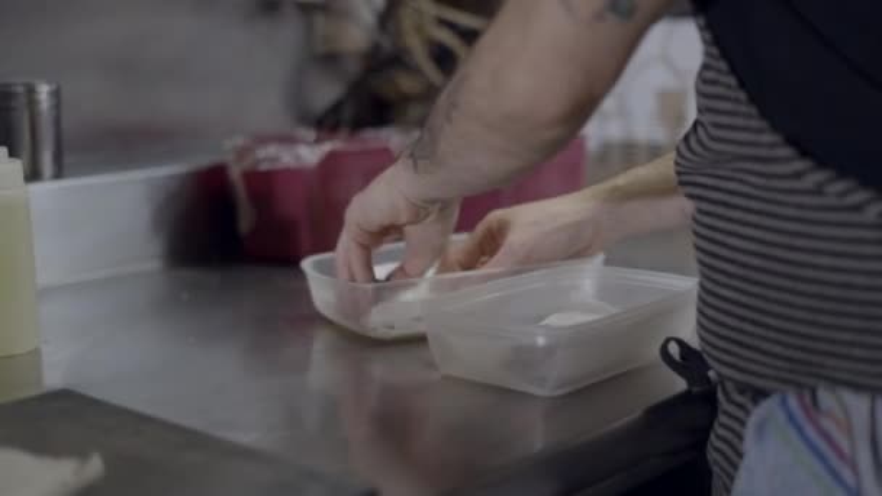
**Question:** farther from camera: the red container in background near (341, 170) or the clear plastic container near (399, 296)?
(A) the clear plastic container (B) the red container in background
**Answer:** (B)

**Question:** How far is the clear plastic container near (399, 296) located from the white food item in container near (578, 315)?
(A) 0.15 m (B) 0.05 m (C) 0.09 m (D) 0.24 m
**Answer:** (A)

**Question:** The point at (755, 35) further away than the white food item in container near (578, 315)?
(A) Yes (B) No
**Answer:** (B)

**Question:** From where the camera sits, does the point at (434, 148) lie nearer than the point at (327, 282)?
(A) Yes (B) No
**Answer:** (A)

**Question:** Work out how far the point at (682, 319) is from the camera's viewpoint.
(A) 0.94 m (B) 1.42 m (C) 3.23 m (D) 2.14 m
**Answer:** (B)

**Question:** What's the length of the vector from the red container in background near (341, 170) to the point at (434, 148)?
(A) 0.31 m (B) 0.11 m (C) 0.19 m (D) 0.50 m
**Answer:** (D)

